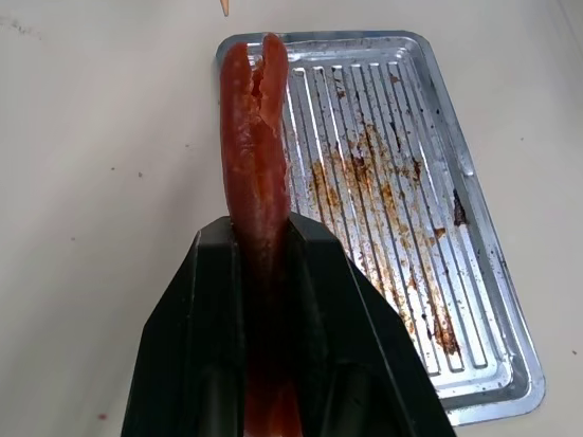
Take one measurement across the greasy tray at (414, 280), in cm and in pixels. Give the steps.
Actual span ≈ 22.3 cm
Edges: (331, 33), (462, 423)
Span in pixels = √((462 - 331)² + (423 - 33)²) = 411 px
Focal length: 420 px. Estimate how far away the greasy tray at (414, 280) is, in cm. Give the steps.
Depth = focal length · actual span / span in pixels = 420 · 22.3 / 411 = 22.8 cm
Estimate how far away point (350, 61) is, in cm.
25.8
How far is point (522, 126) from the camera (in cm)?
25.1
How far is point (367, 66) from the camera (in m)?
0.258
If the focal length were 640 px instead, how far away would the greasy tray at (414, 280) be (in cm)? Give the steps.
Depth = focal length · actual span / span in pixels = 640 · 22.3 / 411 = 34.7 cm
